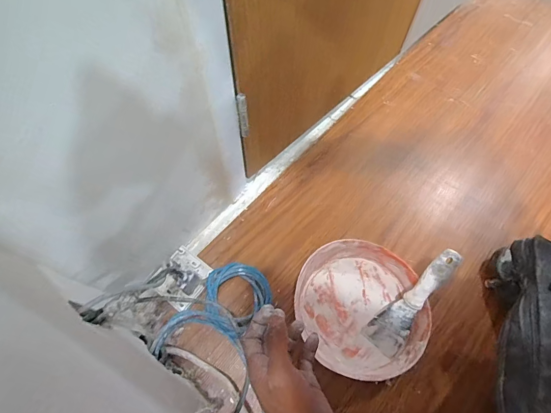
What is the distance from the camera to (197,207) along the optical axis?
1.865 feet

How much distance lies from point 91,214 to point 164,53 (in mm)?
198

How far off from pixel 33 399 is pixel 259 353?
9.17 inches

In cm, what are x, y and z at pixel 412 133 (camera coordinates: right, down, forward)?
(29.9, -15.9, 73.3)

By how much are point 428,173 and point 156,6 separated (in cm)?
58.6

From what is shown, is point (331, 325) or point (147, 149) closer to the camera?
point (147, 149)

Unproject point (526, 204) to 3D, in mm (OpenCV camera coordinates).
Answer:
(486, -3, 652)

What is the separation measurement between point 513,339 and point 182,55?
414mm

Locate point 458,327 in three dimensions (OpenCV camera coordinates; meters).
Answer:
(0.305, 0.202, 0.559)

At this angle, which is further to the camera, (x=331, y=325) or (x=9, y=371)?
(x=331, y=325)

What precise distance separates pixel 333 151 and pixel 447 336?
39.5 cm

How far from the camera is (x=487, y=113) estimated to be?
76.5 cm

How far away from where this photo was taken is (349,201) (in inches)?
26.24

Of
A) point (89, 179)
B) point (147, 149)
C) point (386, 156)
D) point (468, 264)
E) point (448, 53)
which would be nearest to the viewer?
point (89, 179)

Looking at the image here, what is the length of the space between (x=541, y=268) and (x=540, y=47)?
85.3cm

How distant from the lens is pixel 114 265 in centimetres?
48.1

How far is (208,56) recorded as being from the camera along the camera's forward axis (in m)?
0.38

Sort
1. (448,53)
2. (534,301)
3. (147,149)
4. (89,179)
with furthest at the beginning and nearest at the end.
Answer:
(448,53), (147,149), (89,179), (534,301)

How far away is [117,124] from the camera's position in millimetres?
341

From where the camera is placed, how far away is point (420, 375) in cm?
53.1

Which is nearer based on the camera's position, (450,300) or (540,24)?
(450,300)

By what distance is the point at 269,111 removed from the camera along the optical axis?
0.56 meters

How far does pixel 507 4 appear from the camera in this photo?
91.4 centimetres
